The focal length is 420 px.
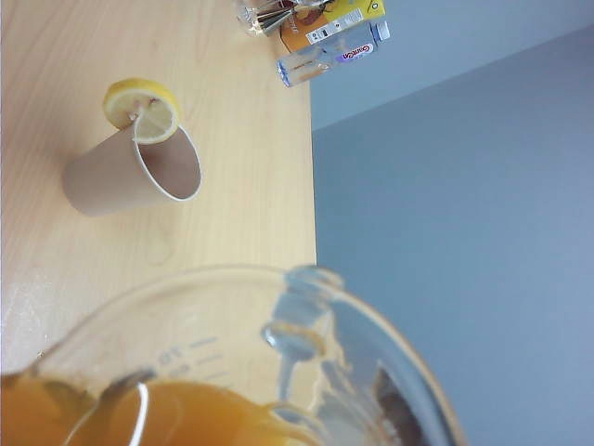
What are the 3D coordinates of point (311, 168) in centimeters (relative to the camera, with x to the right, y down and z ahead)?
(2.0, -11.6, 91.9)

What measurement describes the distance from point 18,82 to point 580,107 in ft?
7.03

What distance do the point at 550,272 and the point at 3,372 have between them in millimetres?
1695

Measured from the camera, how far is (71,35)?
404 mm

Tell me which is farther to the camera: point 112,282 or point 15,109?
point 112,282

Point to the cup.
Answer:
(233, 325)

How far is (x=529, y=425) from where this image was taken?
53.62 inches

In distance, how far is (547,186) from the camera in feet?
5.71

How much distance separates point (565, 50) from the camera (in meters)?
2.08

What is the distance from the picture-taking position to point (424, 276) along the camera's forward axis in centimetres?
177.0

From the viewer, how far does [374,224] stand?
202.1cm

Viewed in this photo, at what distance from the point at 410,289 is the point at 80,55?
1.58 metres

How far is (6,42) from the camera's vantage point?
33.8 centimetres

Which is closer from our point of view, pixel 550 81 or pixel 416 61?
pixel 550 81

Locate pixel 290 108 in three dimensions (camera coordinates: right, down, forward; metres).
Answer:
(-0.026, -0.241, 0.897)

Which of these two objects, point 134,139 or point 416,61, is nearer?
point 134,139

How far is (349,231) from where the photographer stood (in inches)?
81.28

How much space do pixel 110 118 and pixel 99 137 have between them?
0.09 metres
